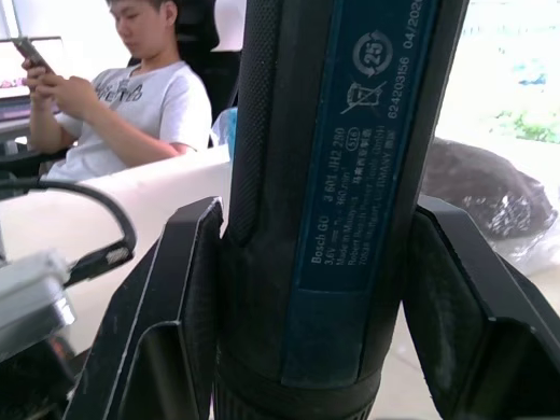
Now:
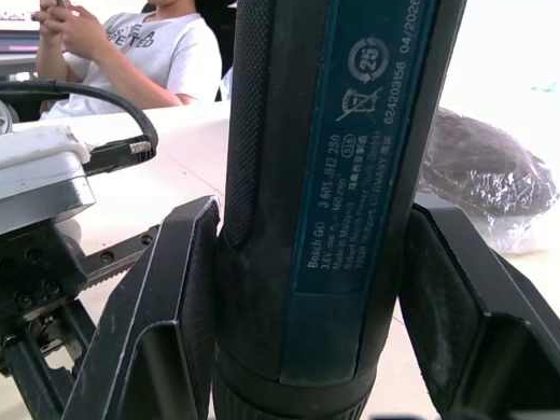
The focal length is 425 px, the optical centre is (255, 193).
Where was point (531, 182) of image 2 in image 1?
[527, 203]
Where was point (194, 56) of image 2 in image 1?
[183, 104]
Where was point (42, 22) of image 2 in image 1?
[33, 88]
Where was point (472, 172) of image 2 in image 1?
[466, 199]
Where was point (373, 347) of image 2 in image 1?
on the gripper
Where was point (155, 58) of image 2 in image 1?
[145, 110]
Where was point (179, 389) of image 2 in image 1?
on the gripper
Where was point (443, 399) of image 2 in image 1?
on the gripper
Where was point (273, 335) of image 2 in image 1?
on the gripper
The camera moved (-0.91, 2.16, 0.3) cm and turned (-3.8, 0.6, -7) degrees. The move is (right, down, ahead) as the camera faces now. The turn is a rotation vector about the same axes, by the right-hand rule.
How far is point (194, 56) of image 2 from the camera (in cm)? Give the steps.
Match in image 1: (183, 104)
Lens distortion: small
Corrected for the turn = (183, 104) rotated by (3.8, -0.6, 7) degrees = (191, 65)
Shift in y = 65 − 56 = 9 px, too small to triangulate
Estimated depth ≈ 93.2 cm
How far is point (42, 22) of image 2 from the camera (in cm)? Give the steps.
Match in image 1: (33, 88)
Lens distortion: small
Corrected for the turn = (33, 88) rotated by (3.8, -0.6, 7) degrees = (39, 29)
Shift in y = 29 − 22 = 7 px, too small to triangulate
Estimated depth ≈ 83.8 cm
